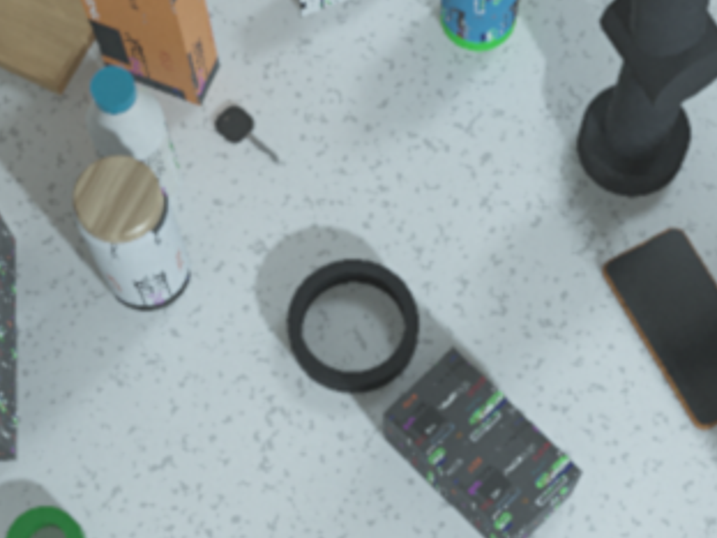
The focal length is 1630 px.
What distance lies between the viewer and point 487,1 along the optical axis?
1.219 m

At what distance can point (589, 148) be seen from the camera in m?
1.227

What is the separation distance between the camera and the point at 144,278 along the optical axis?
115.3 centimetres

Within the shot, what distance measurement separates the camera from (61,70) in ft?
4.194

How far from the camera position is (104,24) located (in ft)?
3.972

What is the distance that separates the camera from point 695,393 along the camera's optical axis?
1.186 metres

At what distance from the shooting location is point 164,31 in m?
1.179

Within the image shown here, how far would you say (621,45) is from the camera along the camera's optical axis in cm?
109.0

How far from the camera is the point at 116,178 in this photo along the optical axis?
3.595 ft

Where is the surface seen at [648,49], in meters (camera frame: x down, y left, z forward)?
(-0.141, -0.188, 1.064)
